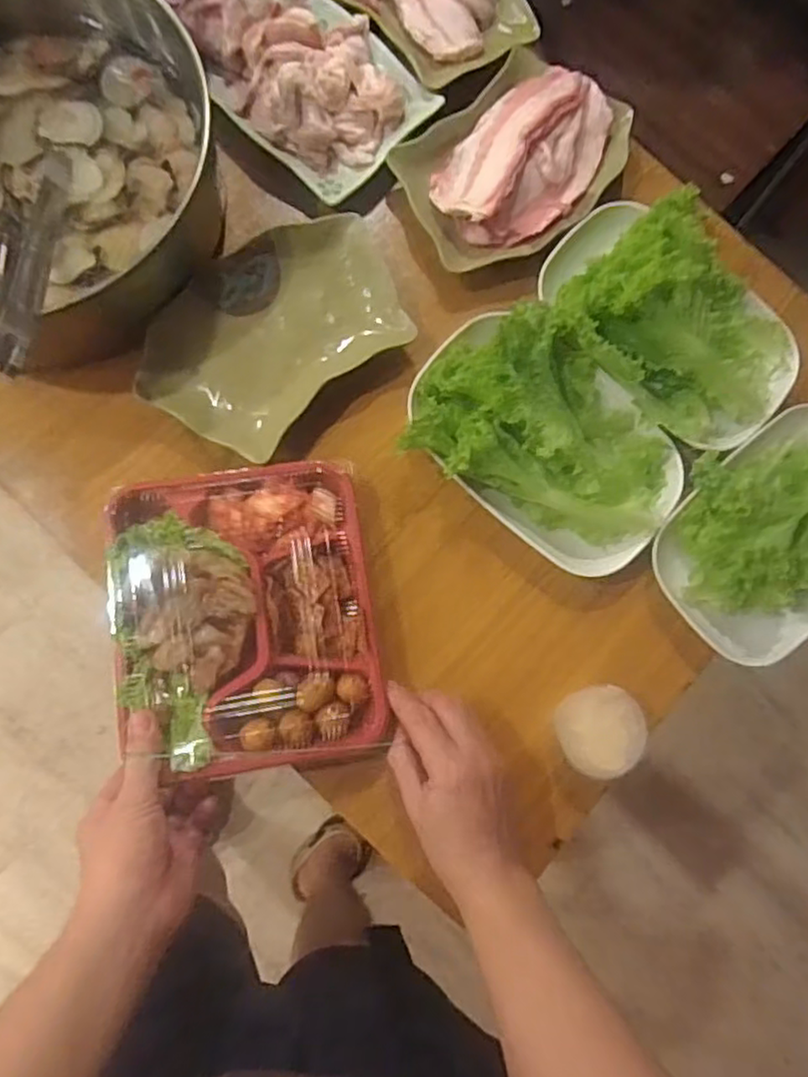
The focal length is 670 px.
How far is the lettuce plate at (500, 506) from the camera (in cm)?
52.3
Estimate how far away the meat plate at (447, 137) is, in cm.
56.0
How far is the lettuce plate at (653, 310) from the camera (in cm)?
52.9
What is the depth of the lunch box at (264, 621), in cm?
50.0
